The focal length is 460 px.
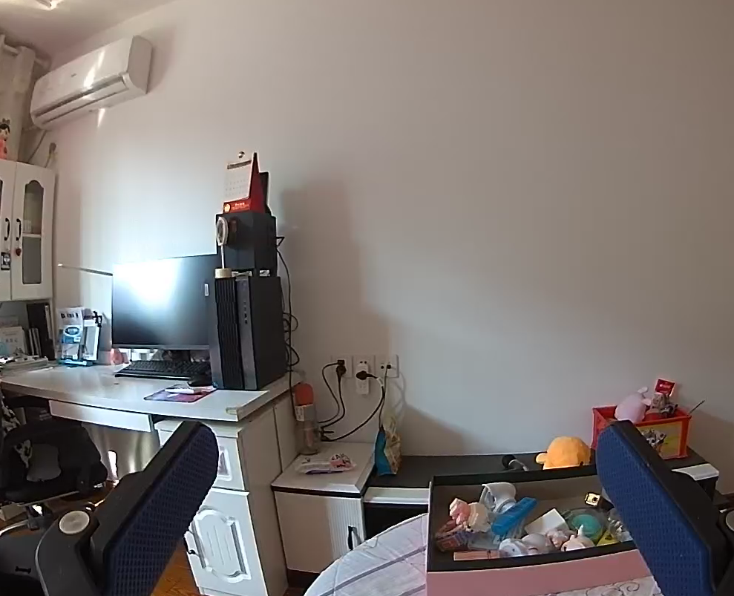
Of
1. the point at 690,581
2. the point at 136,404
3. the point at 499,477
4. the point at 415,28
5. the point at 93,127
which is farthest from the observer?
the point at 93,127

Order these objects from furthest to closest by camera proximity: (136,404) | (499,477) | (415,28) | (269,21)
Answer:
(269,21) → (415,28) → (136,404) → (499,477)

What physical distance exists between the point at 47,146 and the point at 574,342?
112.39 inches

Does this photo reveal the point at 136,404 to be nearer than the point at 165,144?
Yes

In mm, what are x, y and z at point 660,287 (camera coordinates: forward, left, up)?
(1456, -1094, 36)

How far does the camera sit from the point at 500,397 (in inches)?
62.34

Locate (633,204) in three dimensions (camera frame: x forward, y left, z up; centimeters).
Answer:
(147.5, -99.0, 35.0)

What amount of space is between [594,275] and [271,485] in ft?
4.375

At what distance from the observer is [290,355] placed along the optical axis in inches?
68.38

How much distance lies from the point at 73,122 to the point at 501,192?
88.64 inches

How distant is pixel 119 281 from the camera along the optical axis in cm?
173.4

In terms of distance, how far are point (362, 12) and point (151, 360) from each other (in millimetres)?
1732

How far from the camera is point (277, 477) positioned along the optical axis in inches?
55.67

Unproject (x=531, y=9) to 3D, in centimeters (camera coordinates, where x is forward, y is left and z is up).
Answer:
(153.1, -65.7, 120.1)

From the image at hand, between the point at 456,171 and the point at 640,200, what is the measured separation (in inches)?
28.26

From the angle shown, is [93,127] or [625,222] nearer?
[625,222]

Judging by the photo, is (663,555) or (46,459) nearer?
(663,555)

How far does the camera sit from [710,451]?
4.617 ft

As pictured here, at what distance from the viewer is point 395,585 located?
455 millimetres

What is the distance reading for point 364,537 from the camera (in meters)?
1.306

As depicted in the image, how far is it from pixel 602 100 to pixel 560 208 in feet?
1.620

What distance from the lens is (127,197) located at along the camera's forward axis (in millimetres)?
1919

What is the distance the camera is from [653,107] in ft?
4.735
